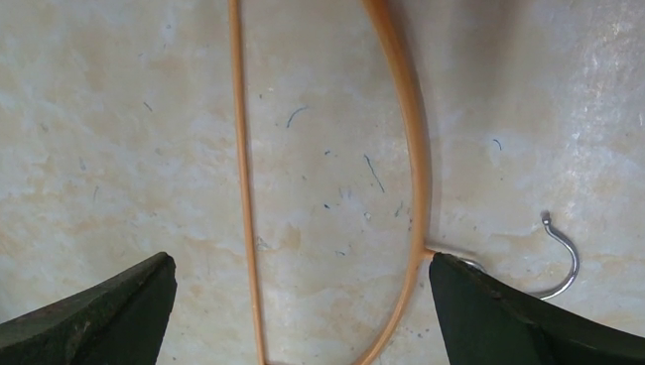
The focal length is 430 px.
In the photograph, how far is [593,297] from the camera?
0.23 metres

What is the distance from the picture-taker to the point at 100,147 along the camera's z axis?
30.9 cm

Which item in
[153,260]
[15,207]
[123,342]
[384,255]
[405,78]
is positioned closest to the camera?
[123,342]

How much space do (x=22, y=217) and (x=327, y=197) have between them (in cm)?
30.3

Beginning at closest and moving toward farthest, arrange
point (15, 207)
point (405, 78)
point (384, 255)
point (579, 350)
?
1. point (579, 350)
2. point (405, 78)
3. point (384, 255)
4. point (15, 207)

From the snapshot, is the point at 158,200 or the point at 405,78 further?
the point at 158,200

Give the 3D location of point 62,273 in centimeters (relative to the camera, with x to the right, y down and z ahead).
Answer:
(-25.0, 8.7, 40.2)

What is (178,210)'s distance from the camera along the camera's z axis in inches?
12.21

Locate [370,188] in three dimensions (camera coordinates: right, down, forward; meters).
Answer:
(0.028, 0.004, 0.248)

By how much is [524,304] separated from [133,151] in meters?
0.27

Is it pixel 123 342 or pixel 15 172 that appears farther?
pixel 15 172

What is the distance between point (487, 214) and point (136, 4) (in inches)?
9.06

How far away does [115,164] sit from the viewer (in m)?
0.31

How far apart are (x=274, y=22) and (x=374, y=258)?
149 mm

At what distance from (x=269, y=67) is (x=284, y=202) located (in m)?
0.08

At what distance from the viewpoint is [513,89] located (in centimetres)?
20.1

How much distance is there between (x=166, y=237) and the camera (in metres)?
0.33

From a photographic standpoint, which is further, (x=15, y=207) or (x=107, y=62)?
(x=15, y=207)

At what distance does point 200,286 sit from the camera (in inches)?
13.31

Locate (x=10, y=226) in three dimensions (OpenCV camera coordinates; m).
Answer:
(-0.295, 0.042, 0.396)

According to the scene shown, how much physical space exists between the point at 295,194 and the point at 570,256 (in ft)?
0.52

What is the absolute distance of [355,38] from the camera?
8.47 inches

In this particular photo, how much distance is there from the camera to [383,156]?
0.24 meters
